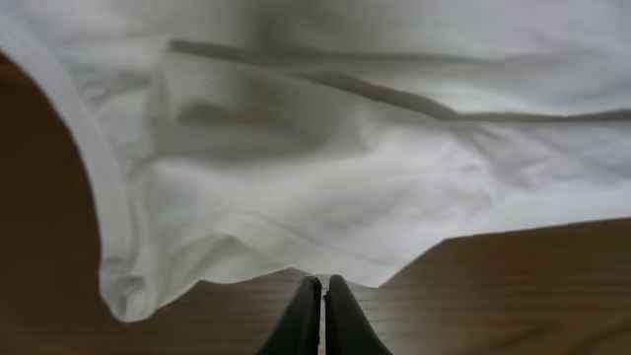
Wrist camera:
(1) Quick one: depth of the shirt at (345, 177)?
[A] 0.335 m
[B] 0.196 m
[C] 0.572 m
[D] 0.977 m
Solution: B
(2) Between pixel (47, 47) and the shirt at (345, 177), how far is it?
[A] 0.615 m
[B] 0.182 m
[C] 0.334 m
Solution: B
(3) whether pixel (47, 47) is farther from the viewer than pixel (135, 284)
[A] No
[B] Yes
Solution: A
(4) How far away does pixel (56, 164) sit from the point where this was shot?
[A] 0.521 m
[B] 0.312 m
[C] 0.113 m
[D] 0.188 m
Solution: D
